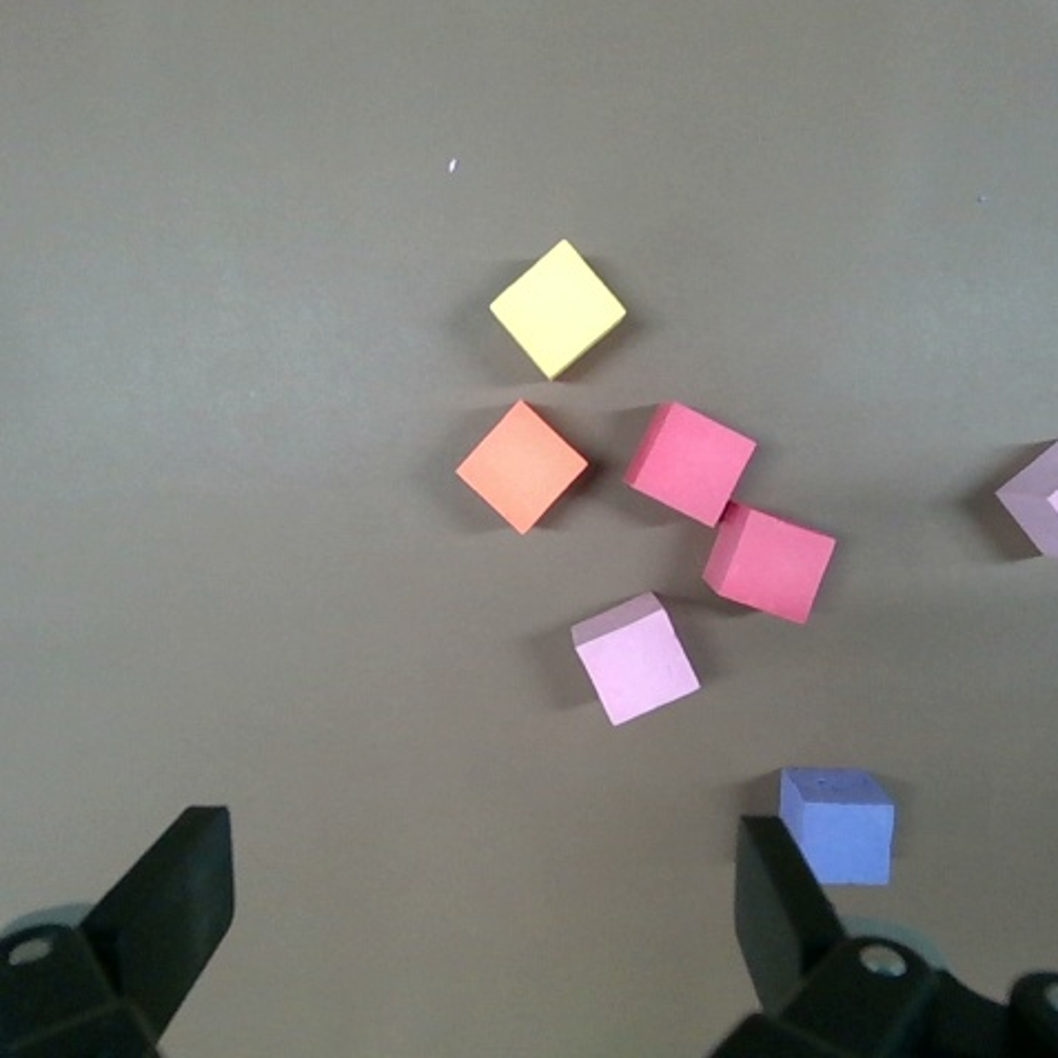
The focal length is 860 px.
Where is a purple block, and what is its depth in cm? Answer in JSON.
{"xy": [839, 823], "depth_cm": 57.8}
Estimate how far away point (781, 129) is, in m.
0.58
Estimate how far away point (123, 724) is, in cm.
63.0
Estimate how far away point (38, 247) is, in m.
0.58
